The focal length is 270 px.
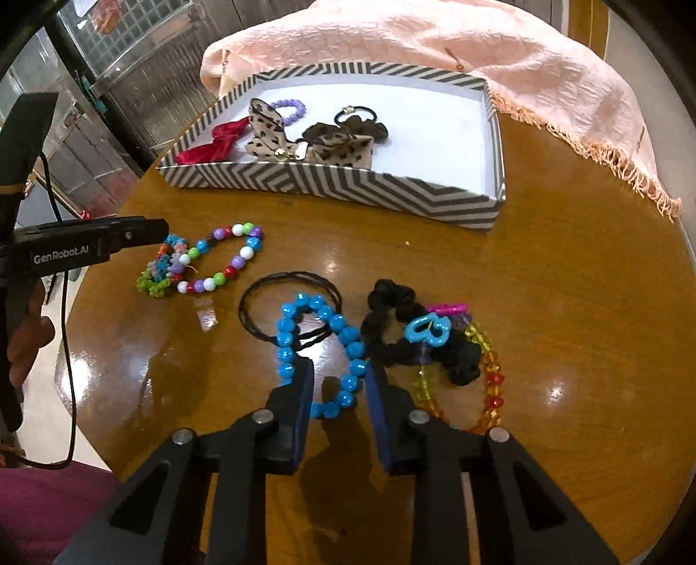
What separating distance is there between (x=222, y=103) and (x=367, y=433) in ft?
1.328

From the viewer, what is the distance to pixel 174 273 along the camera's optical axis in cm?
18.7

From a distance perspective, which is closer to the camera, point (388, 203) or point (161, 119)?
point (388, 203)

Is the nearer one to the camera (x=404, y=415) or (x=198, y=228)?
(x=404, y=415)

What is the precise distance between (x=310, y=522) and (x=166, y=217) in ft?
0.984

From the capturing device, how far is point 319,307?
0.153 metres

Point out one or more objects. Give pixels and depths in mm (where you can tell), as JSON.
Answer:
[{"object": "blue faceted-bead bracelet", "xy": [324, 347]}, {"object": "amber-and-red translucent bead strand", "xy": [491, 383]}, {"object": "black fabric scrunchie", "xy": [391, 313], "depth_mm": 153}]

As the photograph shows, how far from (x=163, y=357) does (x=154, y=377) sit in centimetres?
1.9

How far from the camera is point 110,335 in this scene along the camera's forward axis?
0.190 m

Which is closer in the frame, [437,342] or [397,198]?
[437,342]

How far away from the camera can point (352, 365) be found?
14.0 centimetres

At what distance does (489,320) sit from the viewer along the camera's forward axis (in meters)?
0.141

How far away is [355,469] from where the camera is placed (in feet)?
0.399

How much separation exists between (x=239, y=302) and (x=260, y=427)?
0.120m

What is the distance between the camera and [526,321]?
5.33 inches

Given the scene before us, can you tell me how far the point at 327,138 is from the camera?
6.36 inches

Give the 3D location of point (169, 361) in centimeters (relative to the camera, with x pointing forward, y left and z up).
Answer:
(16.7, 12.4, -4.8)

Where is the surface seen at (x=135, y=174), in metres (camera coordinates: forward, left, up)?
(0.964, 1.027, 0.626)
